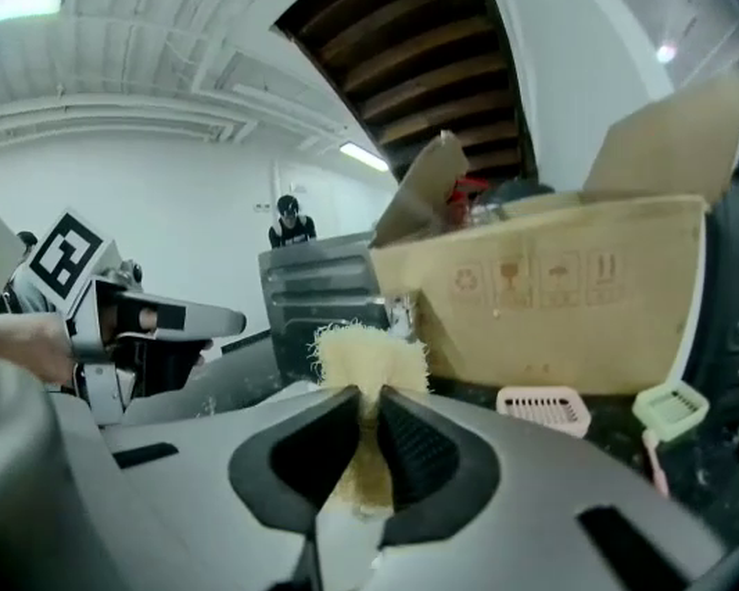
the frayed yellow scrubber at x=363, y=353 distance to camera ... 3.8 in.
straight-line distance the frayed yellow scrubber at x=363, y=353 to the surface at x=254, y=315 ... 91.2 in.
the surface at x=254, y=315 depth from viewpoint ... 81.0 in.
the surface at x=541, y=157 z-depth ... 43.8 in.
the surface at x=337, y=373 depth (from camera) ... 3.8 in.
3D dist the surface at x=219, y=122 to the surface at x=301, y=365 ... 94.4 in.
